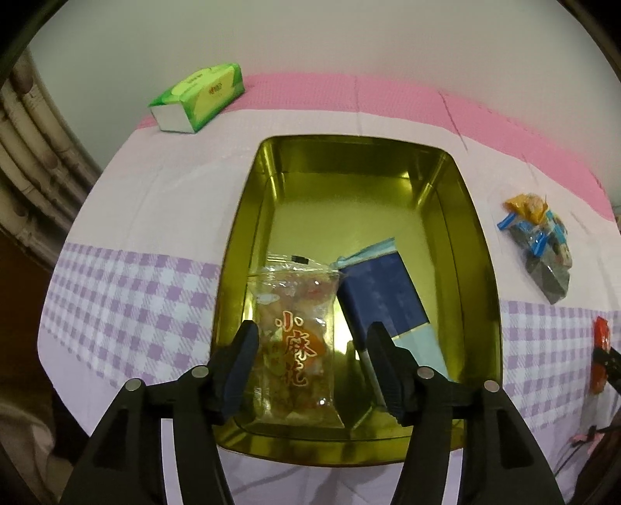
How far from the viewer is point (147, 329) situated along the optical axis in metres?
0.162

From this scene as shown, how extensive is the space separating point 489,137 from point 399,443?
0.421 metres

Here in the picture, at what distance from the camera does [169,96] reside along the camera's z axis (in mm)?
236

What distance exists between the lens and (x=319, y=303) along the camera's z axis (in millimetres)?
130

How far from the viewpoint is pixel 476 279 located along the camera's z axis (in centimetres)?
14.4

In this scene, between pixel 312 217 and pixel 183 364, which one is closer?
pixel 183 364

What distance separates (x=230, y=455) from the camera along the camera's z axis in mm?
122

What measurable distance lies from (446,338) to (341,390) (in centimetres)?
8.8

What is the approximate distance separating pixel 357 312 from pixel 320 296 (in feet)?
0.113

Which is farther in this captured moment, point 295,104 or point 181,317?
point 295,104

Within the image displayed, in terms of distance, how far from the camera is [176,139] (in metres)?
0.276

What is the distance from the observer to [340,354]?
154mm

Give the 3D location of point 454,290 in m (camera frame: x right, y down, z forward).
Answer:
(0.118, 0.023, 0.169)

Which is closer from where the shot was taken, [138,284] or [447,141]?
[138,284]

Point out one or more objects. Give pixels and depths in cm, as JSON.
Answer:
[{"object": "dark blue packet", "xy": [382, 295], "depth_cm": 15.5}]

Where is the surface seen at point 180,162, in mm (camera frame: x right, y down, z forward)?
(-165, -127, 249)

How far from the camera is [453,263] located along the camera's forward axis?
0.589 ft

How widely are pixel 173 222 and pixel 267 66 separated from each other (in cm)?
35.5
